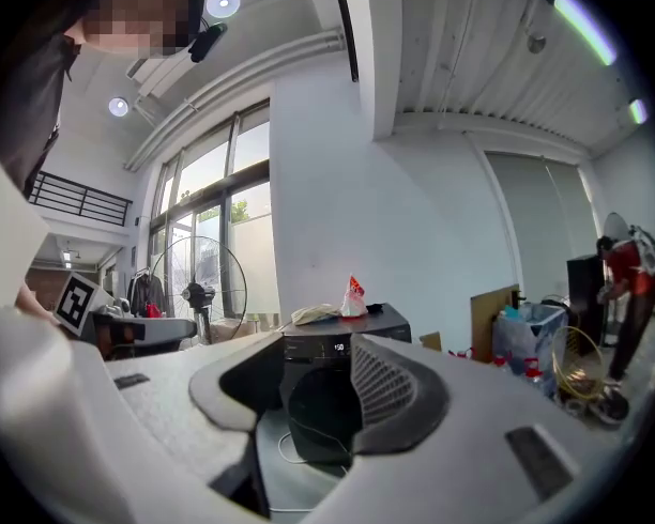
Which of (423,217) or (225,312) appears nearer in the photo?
(423,217)

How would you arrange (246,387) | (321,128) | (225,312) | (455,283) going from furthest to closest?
(225,312) → (321,128) → (455,283) → (246,387)

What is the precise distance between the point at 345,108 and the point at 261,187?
1554mm

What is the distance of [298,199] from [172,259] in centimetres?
287.9

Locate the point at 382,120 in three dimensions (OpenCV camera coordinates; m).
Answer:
(0.539, -1.339, 1.195)

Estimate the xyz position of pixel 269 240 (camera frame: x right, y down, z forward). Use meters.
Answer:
(-0.746, -0.279, 1.980)

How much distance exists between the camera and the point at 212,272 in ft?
6.99

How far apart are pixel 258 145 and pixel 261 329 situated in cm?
278.8

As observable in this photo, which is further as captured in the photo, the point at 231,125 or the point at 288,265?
the point at 231,125

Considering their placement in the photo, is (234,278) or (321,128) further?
(234,278)

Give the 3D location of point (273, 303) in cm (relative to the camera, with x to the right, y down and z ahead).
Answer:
(-65.9, 50.9, 189.3)

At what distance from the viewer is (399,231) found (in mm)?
1366

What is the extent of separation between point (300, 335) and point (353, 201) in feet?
4.09

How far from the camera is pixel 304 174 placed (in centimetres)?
157.3

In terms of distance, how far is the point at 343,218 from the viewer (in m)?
1.47

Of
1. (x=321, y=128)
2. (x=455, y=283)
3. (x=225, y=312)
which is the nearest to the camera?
(x=455, y=283)

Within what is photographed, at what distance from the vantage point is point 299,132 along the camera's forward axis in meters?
1.64

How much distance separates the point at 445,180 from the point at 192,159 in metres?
4.56

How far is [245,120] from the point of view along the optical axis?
91.82 inches

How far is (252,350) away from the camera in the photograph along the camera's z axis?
7.4 cm

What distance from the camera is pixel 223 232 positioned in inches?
83.41

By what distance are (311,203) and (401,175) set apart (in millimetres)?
934

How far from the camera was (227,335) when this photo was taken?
139.0 centimetres
